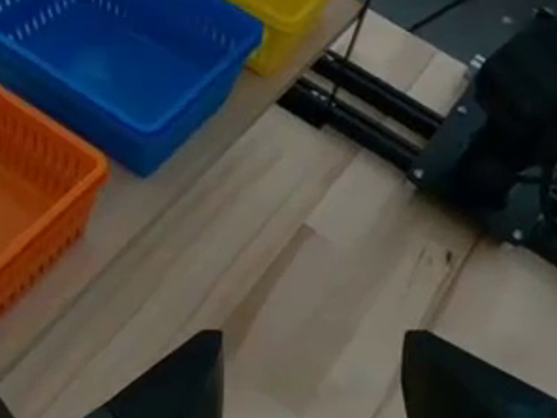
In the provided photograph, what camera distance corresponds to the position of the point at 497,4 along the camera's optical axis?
2220 millimetres

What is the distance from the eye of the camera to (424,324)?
0.524 m

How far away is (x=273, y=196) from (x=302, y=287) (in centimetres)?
9.5

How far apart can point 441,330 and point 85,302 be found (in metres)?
0.301

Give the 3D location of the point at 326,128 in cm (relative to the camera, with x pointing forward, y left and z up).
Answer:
(63.1, -4.8, 8.0)

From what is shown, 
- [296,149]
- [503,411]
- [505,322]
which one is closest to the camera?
[503,411]

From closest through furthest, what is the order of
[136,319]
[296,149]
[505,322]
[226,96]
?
[226,96] → [136,319] → [505,322] → [296,149]

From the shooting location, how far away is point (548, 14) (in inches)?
18.53

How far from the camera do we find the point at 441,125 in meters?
0.632

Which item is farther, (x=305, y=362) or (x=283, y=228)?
(x=283, y=228)

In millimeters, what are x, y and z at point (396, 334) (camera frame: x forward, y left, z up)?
(515, -100, -107)

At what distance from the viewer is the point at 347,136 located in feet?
2.065

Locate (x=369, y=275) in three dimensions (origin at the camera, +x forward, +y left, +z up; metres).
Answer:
(0.543, -0.081, -0.060)

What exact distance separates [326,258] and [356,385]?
116 millimetres

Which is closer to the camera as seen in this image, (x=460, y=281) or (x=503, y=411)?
(x=503, y=411)

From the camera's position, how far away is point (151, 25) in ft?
1.399

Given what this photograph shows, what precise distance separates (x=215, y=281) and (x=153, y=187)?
0.158 meters

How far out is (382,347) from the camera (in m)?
0.505

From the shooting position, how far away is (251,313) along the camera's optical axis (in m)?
0.502

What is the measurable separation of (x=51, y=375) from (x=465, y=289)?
14.22 inches

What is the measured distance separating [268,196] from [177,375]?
1.608ft

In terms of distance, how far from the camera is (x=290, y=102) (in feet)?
2.094

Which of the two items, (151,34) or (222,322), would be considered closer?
(151,34)
